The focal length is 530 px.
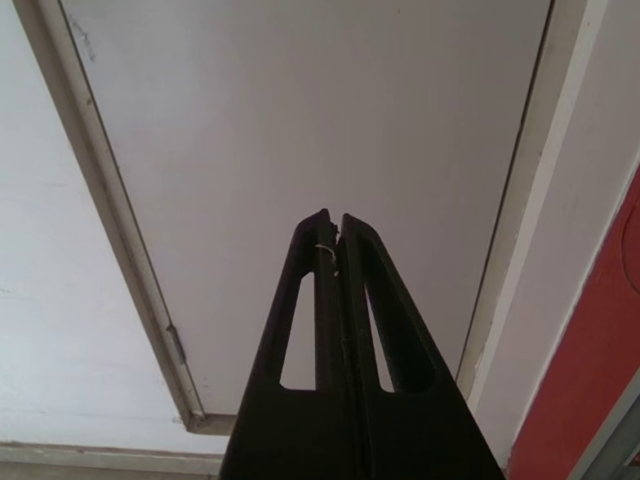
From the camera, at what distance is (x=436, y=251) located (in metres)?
0.765

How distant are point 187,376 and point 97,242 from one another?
1.260 feet

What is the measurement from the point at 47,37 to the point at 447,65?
1.443 ft

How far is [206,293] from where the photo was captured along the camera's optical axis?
0.852m

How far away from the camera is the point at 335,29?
564 mm

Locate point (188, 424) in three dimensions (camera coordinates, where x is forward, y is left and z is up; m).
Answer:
(1.102, 0.279, -0.391)

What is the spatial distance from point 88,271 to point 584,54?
69.9cm

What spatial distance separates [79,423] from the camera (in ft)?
3.664

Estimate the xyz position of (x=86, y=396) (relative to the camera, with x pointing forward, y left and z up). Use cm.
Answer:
(104.0, 47.1, -31.5)

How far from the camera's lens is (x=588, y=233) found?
26.85 inches

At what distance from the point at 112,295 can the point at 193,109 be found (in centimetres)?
35.7

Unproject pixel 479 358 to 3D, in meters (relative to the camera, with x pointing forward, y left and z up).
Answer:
(0.920, -0.272, -0.203)

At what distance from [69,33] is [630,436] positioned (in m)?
0.804

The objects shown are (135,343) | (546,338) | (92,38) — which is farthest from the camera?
(135,343)

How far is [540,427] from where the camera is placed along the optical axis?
0.896 metres

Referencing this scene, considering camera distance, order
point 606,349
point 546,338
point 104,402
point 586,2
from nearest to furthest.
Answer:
point 586,2, point 606,349, point 546,338, point 104,402

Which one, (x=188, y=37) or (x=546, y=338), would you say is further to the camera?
(x=546, y=338)

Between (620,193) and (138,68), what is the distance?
1.888ft

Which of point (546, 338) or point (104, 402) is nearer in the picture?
point (546, 338)

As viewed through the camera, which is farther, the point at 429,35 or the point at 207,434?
the point at 207,434

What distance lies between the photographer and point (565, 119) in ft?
1.949

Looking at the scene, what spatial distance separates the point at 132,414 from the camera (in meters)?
1.074

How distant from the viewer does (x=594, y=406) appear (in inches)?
27.68
